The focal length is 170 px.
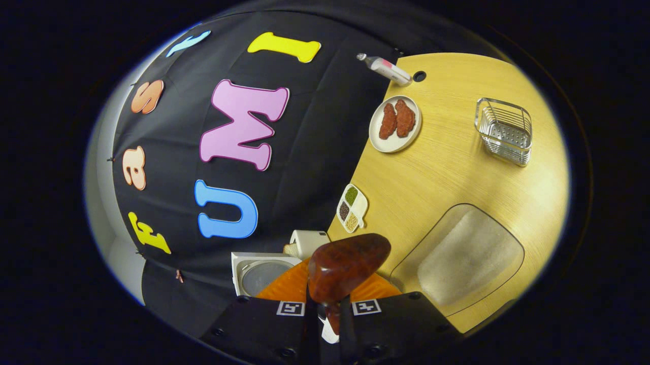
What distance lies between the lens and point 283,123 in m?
0.535

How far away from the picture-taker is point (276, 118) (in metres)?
0.519

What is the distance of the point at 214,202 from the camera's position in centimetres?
56.0

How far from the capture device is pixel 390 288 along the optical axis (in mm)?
80

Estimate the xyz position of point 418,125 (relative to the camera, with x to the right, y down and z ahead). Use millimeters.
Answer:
(226, -170, 326)

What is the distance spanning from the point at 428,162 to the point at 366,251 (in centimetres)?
33.9

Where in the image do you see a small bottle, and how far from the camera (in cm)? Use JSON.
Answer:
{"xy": [386, 69], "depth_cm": 31.3}

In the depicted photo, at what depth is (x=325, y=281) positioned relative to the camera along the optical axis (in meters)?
0.067

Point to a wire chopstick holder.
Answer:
(504, 131)

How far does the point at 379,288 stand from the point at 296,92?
0.640 metres

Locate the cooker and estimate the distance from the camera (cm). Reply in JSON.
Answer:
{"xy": [269, 274], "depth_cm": 38.2}

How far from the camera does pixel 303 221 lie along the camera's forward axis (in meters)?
0.736

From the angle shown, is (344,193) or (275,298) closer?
(275,298)

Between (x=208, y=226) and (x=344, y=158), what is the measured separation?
0.700 meters

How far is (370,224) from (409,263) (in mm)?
195

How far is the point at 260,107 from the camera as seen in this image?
48.3 centimetres

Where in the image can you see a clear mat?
(459, 258)

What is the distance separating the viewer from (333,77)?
1.643 feet

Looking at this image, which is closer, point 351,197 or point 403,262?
point 403,262

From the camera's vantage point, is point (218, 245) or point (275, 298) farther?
point (218, 245)

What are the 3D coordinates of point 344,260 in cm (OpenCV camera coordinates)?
(0.9, 4.0, 7.0)
